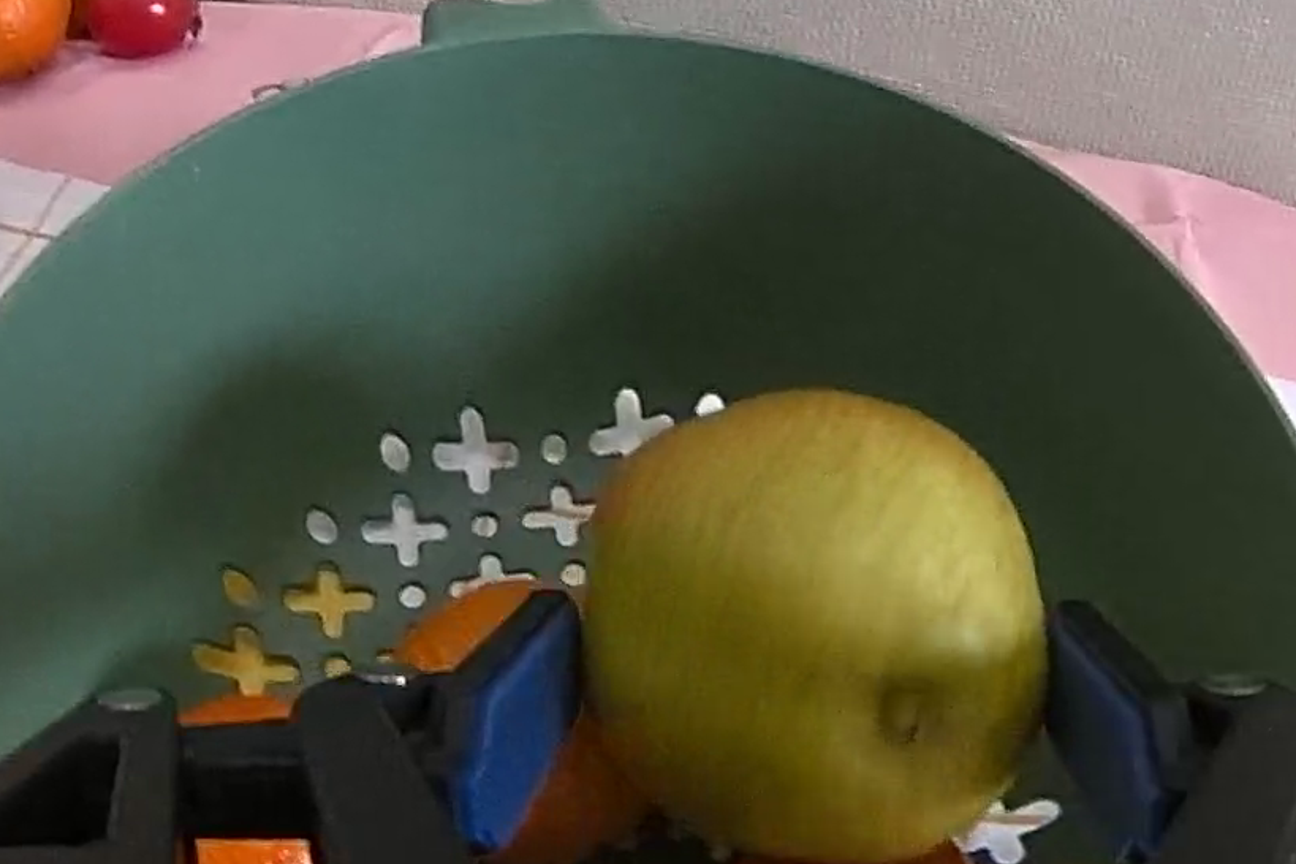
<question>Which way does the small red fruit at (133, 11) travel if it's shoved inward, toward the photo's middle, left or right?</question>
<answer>right</answer>
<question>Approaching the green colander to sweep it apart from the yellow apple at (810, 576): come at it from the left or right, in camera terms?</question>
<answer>right</answer>
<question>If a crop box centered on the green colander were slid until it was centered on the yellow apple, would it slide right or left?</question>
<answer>right</answer>
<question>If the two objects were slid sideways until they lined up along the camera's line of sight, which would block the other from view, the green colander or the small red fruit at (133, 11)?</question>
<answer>the green colander</answer>
